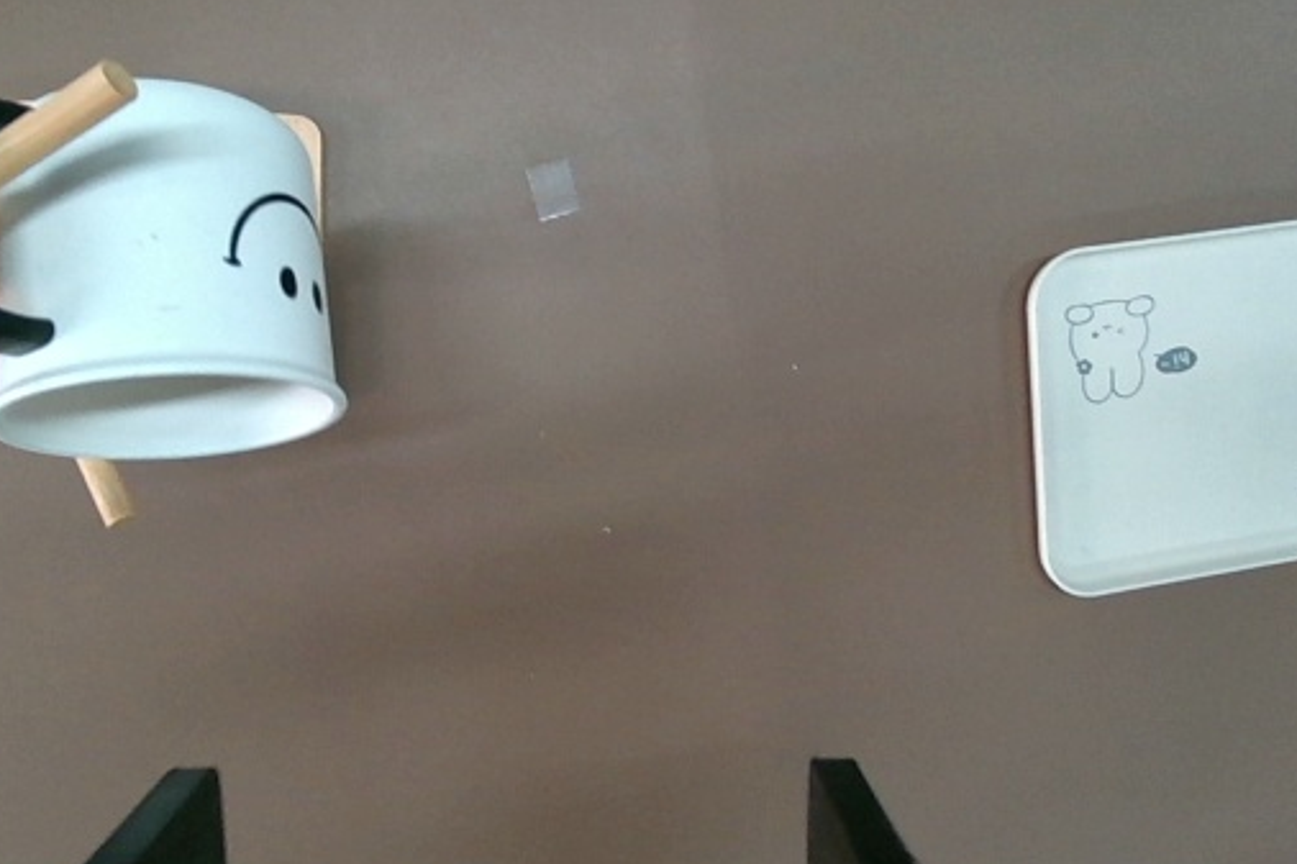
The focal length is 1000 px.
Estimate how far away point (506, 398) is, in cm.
56.6
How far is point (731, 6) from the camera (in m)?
0.554
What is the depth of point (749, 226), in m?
0.572
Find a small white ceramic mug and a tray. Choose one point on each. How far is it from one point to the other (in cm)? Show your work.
Small white ceramic mug: at (157, 247), depth ≈ 25.0 cm
Tray: at (1211, 367), depth ≈ 62.2 cm
Gap across the image ≈ 50.3 cm
Depth gap = 62.2 - 25.0 = 37.2 cm
Straight-line distance = √(gap across the image² + depth gap²) = √(50.3² + 37.2²) = 62.6 cm
